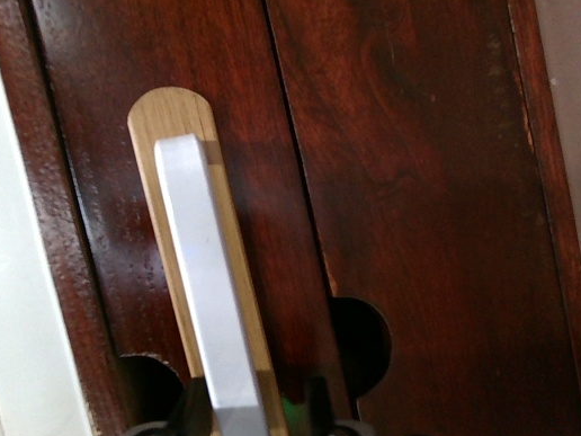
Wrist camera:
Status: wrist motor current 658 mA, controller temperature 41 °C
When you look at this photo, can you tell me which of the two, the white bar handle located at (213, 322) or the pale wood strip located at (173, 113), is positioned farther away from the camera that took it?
The pale wood strip
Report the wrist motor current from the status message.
658 mA
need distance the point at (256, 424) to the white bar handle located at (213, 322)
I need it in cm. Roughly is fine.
4 cm
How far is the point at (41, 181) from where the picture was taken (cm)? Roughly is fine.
15 cm
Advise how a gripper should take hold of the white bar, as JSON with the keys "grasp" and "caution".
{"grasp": "close the fingers across its narrow width, one on each long side", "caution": "grip gently and lift slowly, as it may be attached to what is beneath it"}
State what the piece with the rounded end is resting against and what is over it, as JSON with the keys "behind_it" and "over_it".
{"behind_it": "dark reddish-brown wooden panel", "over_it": "long white bar"}
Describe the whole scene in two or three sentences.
A glossy, dark reddish-brown wooden surface with panel seams and two dark rounded openings fills most of the view. A pale wooden piece with a rounded end lies across it, with a long white bar over it. Dark gripper parts show at the bottom edge, and there is a pale area along the left side.
